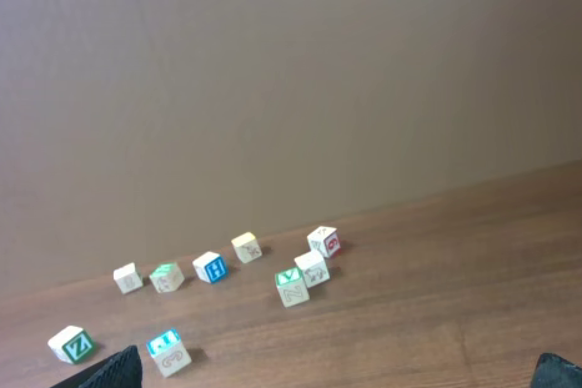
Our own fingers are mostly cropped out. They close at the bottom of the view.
### How far are the gripper fingertips from the white cube at x=311, y=263 (centimetres)?
37.7

### What is the depth gap between the gripper fingertips and the wooden letter cube at x=170, y=356, along the approach direction only (centimetres)?
23.4

### Could you tell me how far to the left or right the wooden letter cube at x=170, y=356 is from the fingers (centimetres)?
16.6 to the left

